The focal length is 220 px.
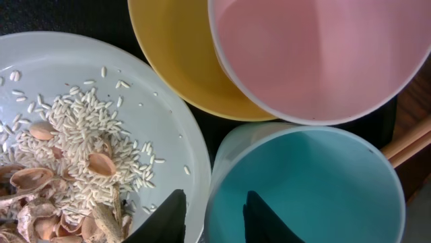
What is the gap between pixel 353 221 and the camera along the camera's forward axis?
106 mm

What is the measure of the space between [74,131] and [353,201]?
16.9 centimetres

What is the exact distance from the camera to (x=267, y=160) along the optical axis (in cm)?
16.0

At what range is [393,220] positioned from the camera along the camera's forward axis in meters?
0.09

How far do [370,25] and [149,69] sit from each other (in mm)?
118

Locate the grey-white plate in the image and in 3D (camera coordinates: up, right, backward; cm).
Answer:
(155, 135), at (-1.1, -4.1, -15.5)

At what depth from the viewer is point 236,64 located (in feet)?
0.51

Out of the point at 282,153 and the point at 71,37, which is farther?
the point at 282,153

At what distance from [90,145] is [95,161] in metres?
0.01

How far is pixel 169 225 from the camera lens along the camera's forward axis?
0.07 m

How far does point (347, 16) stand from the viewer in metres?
0.11

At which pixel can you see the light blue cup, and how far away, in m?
(316, 189), 0.134 m

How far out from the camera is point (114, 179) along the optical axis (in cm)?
14.9

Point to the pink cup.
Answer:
(316,54)

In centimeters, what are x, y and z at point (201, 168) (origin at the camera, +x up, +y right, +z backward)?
(-3.4, -0.9, -15.8)

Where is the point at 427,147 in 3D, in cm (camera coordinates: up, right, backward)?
(-2.2, 17.4, -17.6)

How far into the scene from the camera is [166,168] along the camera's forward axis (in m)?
0.16

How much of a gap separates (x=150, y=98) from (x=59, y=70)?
0.201 ft

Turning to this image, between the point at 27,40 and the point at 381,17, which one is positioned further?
the point at 27,40

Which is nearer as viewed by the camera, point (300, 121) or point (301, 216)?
point (300, 121)

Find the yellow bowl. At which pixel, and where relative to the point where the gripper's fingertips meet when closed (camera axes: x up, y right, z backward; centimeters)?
(175, 61), offset (7.3, -2.4, -4.8)
